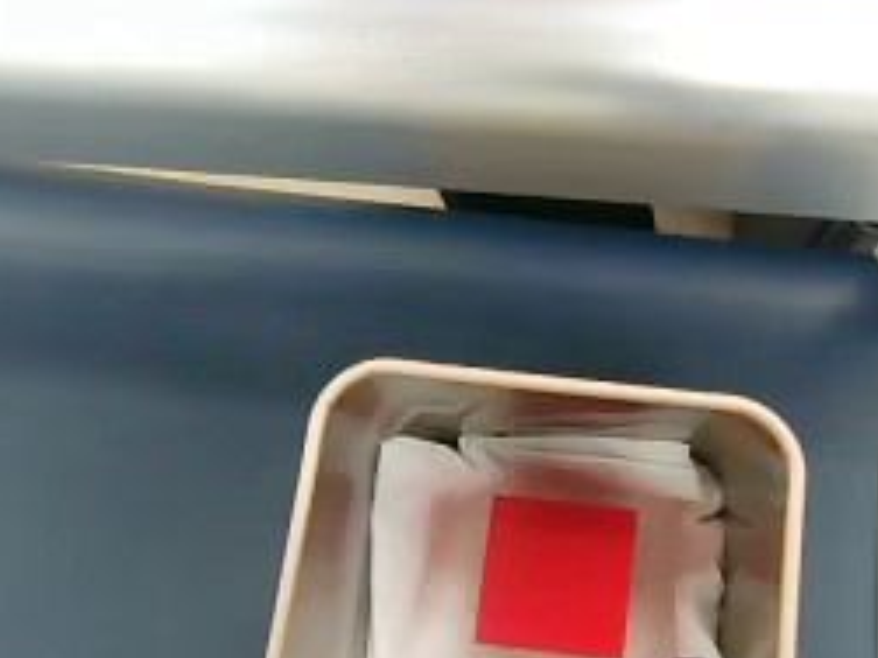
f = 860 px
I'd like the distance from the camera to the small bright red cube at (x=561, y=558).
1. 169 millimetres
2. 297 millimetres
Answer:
1. 169 millimetres
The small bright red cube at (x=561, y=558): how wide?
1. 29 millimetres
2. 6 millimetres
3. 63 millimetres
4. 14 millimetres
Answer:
1. 29 millimetres
